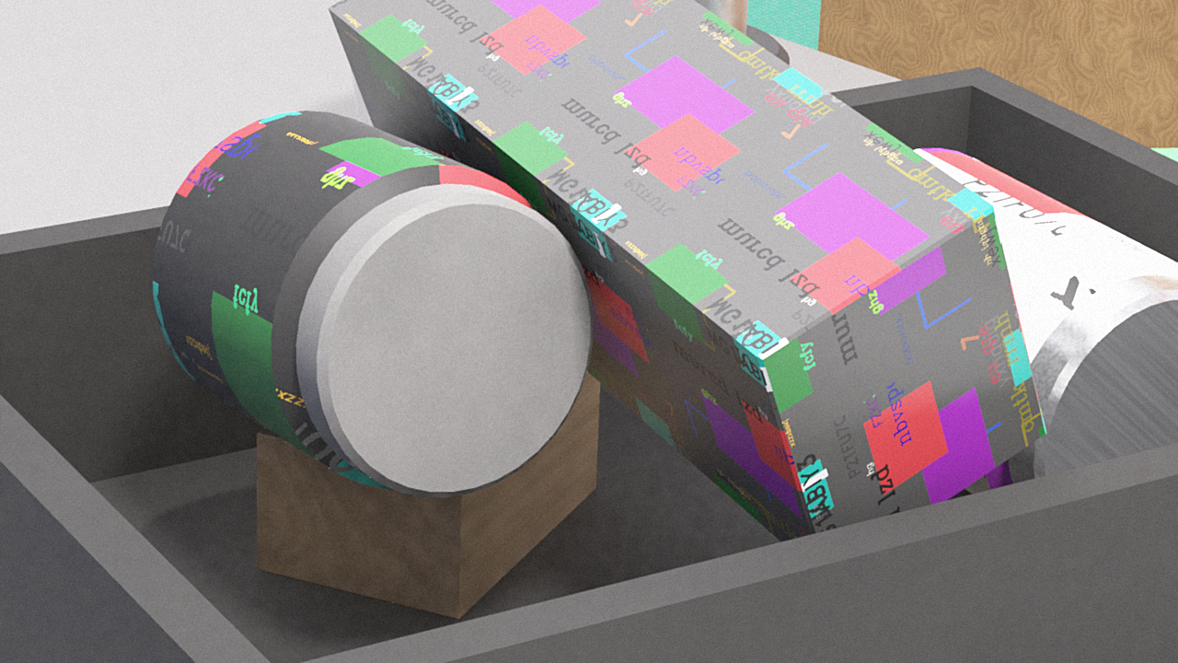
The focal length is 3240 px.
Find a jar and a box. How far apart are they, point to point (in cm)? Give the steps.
Jar: pixel (374, 303), depth ≈ 74.5 cm
Box: pixel (730, 244), depth ≈ 73.6 cm
Gap in the image plane ≈ 8.3 cm
Depth gap = 74.5 - 73.6 = 0.9 cm
Straight-line distance = √(gap in the image plane² + depth gap²) = √(8.3² + 0.9²) = 8.3 cm
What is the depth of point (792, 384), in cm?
71.3
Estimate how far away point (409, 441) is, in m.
0.759
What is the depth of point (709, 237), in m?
0.740
